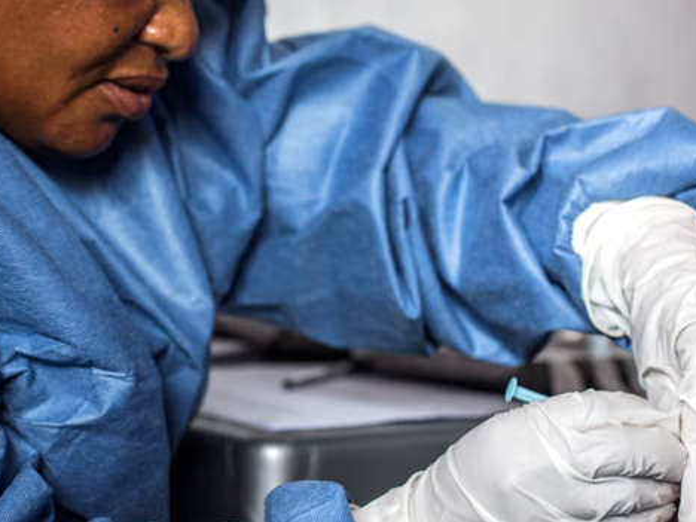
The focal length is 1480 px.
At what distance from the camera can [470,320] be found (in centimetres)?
119

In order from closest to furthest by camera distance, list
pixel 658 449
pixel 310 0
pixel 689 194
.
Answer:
pixel 658 449 → pixel 689 194 → pixel 310 0

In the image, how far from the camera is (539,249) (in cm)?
113

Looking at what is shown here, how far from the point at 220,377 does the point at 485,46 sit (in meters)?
0.62

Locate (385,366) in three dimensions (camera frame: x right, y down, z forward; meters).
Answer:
(0.03, 0.10, 1.39)

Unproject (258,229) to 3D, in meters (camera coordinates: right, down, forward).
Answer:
(-0.08, -0.03, 1.24)

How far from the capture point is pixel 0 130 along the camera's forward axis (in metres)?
1.03

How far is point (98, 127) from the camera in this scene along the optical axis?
1013 mm

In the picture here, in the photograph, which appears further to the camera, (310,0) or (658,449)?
(310,0)

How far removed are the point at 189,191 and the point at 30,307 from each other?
0.30 meters

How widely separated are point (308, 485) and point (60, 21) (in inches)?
13.6

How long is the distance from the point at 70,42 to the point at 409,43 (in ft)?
1.23

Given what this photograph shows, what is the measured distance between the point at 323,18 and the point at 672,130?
60 centimetres

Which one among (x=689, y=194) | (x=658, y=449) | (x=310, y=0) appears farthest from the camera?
(x=310, y=0)

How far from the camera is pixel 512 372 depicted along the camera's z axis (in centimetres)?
131

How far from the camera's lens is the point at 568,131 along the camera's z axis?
1.15 metres

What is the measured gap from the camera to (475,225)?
116cm

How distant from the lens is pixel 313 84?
123cm

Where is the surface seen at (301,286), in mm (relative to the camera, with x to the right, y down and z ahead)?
(-40, 21, 1247)

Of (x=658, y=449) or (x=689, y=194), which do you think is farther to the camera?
(x=689, y=194)

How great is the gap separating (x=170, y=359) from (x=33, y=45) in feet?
0.84

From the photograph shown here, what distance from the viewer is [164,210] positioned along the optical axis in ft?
3.66
